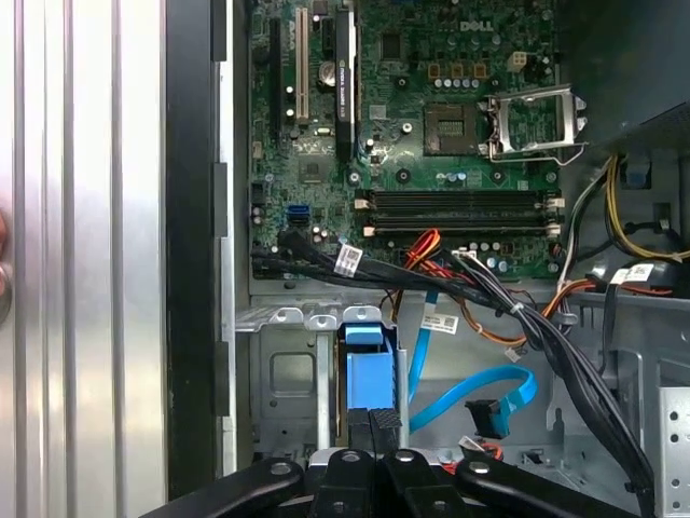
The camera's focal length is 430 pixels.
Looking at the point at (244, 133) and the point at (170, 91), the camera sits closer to the point at (170, 91).
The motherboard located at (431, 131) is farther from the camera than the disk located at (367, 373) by fourteen centimetres.
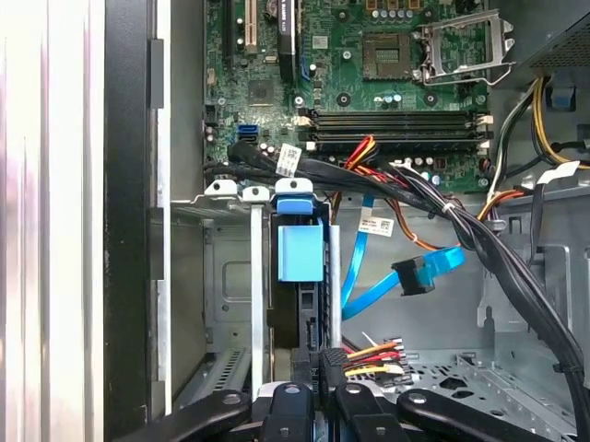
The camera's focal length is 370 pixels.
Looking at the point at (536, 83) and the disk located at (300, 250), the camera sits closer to the disk located at (300, 250).
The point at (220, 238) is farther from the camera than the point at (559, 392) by nine centimetres.
